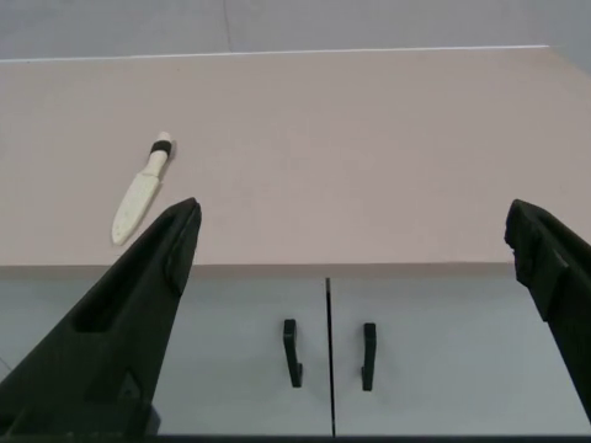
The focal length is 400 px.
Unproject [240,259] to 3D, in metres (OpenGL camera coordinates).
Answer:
(-0.043, -0.030, -0.321)

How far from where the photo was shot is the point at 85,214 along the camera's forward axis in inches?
14.95

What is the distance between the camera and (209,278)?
0.328 meters

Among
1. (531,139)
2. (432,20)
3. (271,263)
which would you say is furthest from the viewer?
(432,20)

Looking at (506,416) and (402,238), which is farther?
(506,416)

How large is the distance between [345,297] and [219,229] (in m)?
0.121

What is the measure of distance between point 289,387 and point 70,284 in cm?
24.5

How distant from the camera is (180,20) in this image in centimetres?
70.1

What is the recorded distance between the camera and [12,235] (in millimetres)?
366

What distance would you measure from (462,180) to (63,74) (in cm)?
64.4

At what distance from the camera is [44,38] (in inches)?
29.21

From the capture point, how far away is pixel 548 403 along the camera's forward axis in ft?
1.425

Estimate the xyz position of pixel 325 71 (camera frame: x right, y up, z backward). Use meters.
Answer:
(0.047, 0.232, -0.620)

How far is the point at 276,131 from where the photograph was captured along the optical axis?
0.472 meters

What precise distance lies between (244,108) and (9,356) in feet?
1.236

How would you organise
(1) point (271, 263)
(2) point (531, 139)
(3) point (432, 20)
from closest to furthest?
(1) point (271, 263)
(2) point (531, 139)
(3) point (432, 20)

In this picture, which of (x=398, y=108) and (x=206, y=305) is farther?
(x=398, y=108)

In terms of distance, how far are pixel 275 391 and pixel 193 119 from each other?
1.113 ft

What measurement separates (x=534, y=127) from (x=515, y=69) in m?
0.198

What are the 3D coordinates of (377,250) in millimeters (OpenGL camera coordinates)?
(65, -23, -317)

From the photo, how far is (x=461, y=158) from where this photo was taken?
0.404m

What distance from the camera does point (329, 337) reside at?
385 mm

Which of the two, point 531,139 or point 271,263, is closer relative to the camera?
point 271,263
